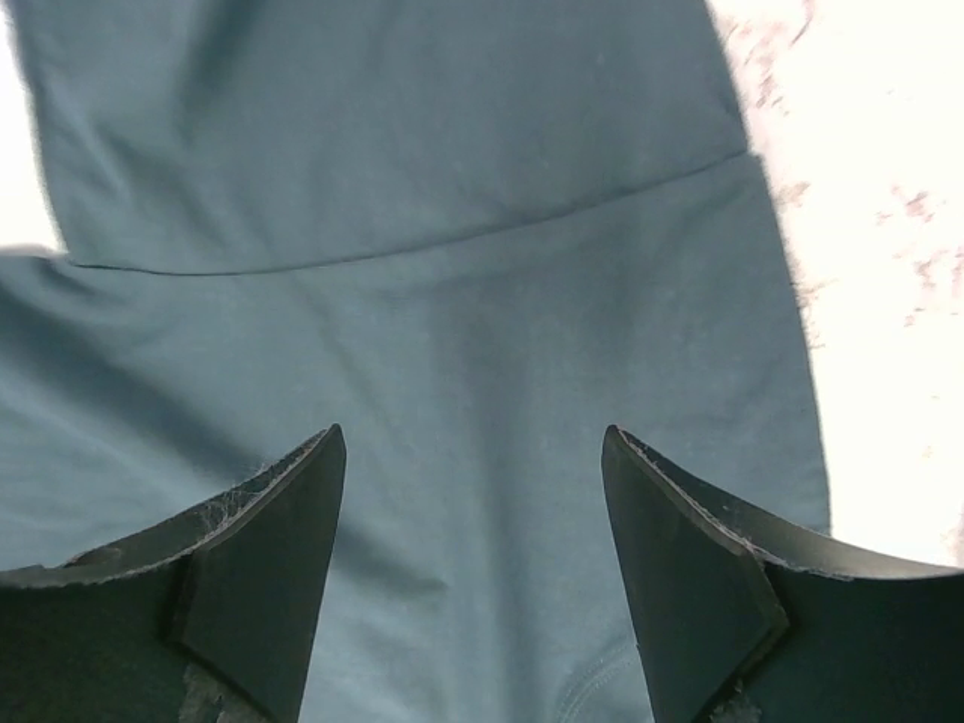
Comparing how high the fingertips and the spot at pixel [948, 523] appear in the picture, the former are higher.
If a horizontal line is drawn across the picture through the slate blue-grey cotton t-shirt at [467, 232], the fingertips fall below it.
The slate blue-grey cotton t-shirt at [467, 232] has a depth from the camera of 19.1 centimeters.
